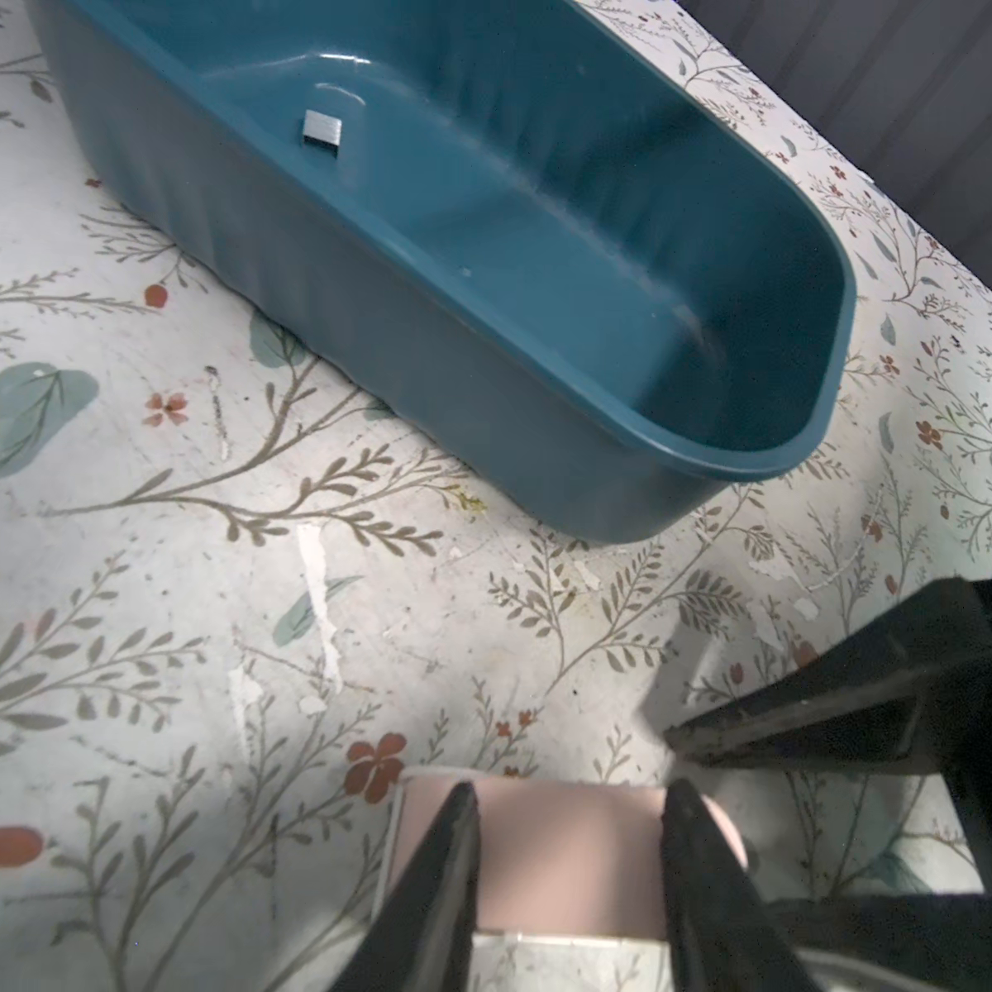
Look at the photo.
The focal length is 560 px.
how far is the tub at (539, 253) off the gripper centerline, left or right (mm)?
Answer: left 10 millimeters
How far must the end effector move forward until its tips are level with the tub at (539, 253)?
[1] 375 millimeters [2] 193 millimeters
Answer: 2
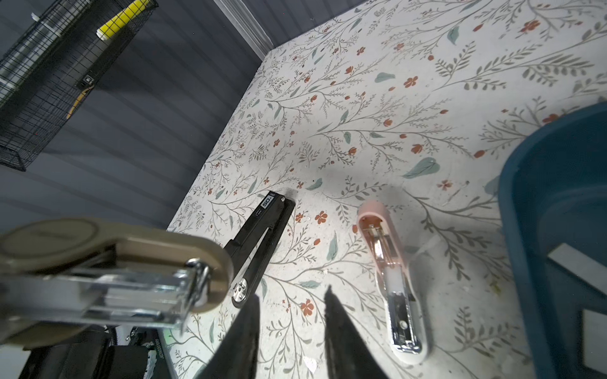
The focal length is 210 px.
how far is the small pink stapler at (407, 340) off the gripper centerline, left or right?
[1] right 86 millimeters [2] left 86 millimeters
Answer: 1
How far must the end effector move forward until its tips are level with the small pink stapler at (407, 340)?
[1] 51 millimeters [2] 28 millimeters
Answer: 2
